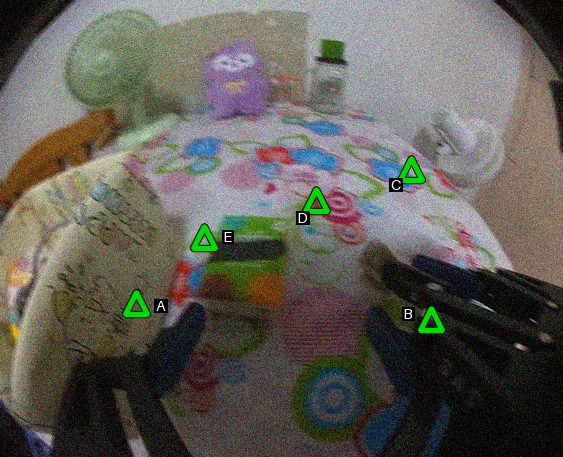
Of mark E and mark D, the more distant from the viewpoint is mark D.
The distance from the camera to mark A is 10.9 cm.
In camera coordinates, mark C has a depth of 28.1 cm.
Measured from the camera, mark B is 6.1 cm away.
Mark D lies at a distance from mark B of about 17.5 cm.
